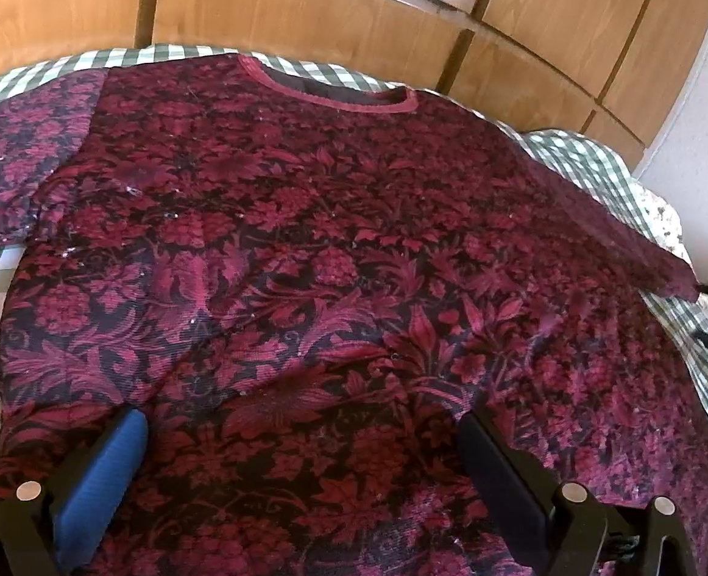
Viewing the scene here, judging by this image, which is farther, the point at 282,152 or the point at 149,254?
the point at 282,152

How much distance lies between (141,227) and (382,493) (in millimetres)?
124

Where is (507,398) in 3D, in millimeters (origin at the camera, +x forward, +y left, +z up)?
(136, -62, -42)

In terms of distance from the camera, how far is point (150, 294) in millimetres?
109

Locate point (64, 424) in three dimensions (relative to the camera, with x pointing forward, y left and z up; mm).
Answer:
(75, 78, -37)

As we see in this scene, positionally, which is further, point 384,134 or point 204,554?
point 384,134

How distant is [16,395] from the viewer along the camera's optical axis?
0.241ft

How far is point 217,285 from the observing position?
0.395ft

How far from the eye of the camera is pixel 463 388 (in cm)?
13.0

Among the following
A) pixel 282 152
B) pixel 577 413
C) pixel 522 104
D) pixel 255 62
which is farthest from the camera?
pixel 522 104

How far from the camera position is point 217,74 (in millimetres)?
225

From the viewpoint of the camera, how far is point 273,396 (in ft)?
0.34

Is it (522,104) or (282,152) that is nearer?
(282,152)

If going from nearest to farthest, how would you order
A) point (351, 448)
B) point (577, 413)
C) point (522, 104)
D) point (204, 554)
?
point (204, 554) < point (351, 448) < point (577, 413) < point (522, 104)

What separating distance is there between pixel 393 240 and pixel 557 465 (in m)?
0.12

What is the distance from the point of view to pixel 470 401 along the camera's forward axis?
128 mm

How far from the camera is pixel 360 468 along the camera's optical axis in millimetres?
98

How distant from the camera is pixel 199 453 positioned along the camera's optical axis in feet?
0.28

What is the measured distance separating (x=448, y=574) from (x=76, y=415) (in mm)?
116

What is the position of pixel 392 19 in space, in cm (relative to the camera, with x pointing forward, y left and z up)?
(34.8, -5.4, 30.5)

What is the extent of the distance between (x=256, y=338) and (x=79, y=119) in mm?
166

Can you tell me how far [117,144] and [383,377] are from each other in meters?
0.16

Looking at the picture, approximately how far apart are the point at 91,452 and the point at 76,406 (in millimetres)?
23
